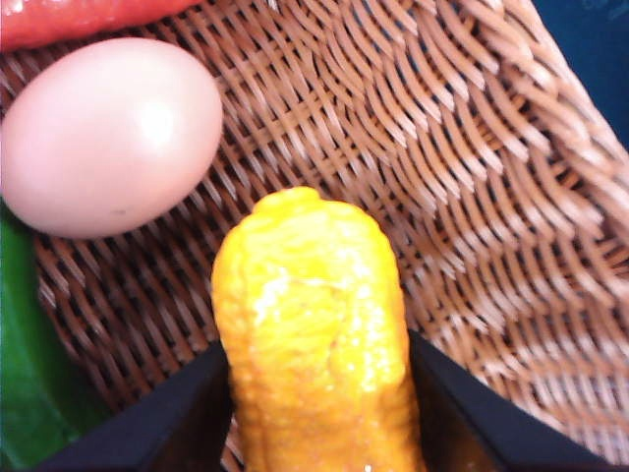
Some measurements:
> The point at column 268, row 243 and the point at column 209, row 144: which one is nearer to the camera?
The point at column 268, row 243
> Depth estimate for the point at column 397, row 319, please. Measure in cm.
Around 10 cm
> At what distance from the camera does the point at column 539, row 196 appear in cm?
Around 12 cm
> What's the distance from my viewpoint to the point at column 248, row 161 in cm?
Around 15 cm
